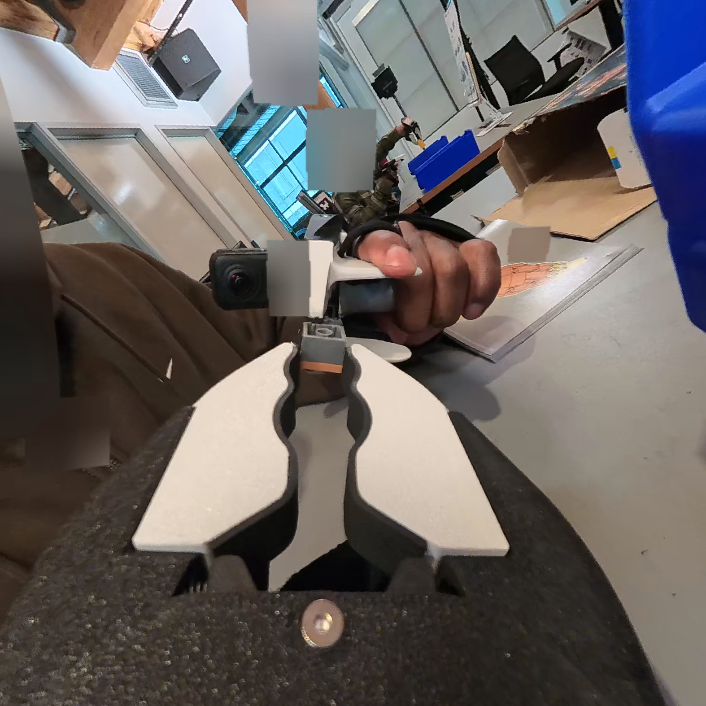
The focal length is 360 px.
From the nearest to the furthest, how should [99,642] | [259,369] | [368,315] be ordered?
[99,642]
[259,369]
[368,315]

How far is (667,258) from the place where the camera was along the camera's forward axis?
0.814 feet

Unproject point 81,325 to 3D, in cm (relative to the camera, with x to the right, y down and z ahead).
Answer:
(-22.3, -2.1, 28.0)

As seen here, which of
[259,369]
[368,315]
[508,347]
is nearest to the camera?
[259,369]

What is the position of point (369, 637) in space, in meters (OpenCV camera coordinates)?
(0.002, 0.038, 0.047)

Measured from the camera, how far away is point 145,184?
2.826 meters

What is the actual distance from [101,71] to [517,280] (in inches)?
156.52

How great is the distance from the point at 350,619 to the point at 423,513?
0.083 feet

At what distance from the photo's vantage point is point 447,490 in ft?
0.245

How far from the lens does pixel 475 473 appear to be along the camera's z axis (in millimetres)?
79

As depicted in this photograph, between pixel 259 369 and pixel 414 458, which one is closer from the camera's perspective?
pixel 414 458

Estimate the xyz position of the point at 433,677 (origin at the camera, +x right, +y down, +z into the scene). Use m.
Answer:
(0.010, 0.041, 0.044)

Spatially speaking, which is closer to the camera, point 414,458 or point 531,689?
point 531,689

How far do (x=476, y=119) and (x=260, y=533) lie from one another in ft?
19.965

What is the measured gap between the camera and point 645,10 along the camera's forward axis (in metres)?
0.073

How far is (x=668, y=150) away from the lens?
0.075 meters

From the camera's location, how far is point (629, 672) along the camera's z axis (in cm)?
5.0

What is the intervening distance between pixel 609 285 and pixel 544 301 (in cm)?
4.0

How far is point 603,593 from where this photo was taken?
5.9 centimetres

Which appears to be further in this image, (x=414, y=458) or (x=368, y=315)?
(x=368, y=315)

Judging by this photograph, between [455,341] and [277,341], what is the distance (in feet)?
0.675

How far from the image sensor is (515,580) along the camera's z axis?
60 mm
